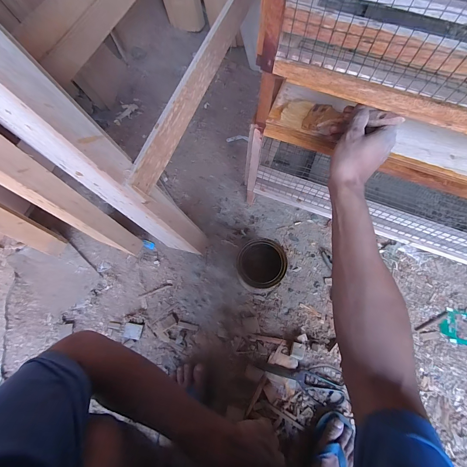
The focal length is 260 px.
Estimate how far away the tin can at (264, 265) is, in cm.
62.6
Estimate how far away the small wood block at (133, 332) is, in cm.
65.4
